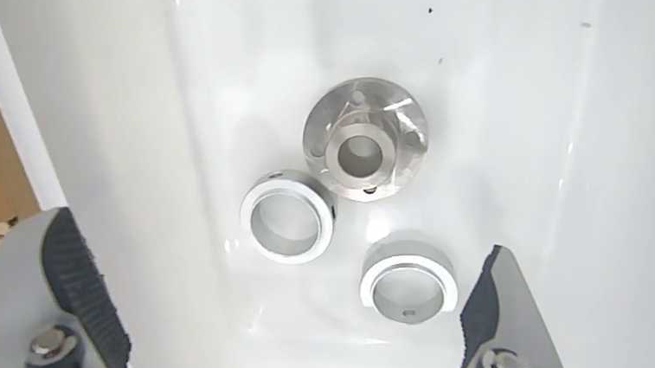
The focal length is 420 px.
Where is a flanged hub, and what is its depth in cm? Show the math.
Location: (364, 149)
Edges: (311, 111), (419, 165)
Size in pixels = sqrt((419 - 311)^2 + (165 - 111)^2) = 121 px
Real size ≈ 5.3 cm
Distance = focal length * real size / size in pixels = 420 * 5.3 / 121 = 18.4 cm
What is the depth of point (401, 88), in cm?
17.6
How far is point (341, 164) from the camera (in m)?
0.178
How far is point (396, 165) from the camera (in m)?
0.175
